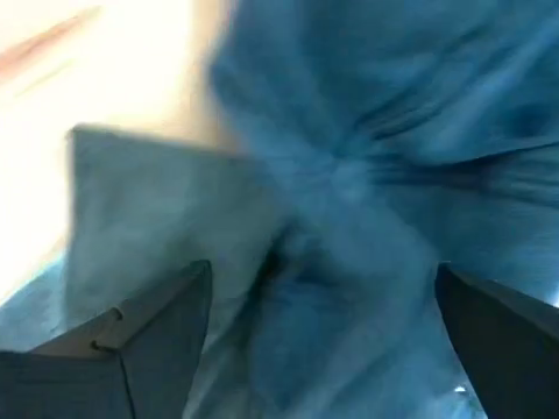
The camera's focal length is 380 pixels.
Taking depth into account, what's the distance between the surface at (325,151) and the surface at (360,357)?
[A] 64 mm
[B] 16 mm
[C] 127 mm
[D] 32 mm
[A] 64 mm
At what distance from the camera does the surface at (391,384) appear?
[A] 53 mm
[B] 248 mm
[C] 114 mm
[C] 114 mm
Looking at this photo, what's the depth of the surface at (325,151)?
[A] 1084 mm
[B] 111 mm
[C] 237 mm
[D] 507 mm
[B] 111 mm
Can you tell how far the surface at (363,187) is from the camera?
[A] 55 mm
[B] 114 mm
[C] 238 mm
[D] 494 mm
[B] 114 mm
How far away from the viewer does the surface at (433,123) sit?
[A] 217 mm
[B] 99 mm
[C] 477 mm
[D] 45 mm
[B] 99 mm
